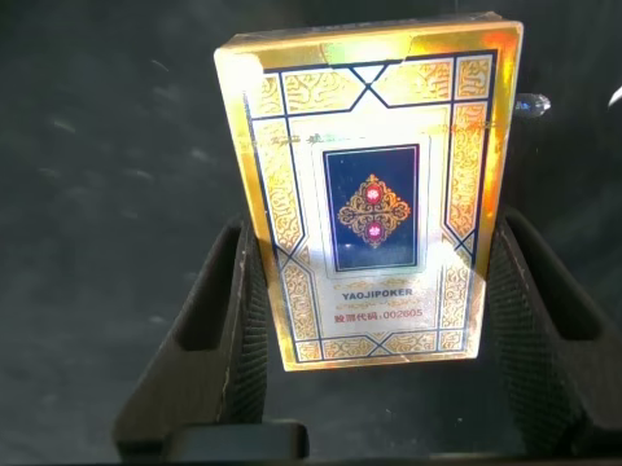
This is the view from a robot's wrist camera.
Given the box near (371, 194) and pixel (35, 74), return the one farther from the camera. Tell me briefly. The farther one is pixel (35, 74).
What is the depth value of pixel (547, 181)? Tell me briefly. I'd say 202 millimeters.
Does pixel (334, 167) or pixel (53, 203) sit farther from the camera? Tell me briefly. The farther one is pixel (53, 203).
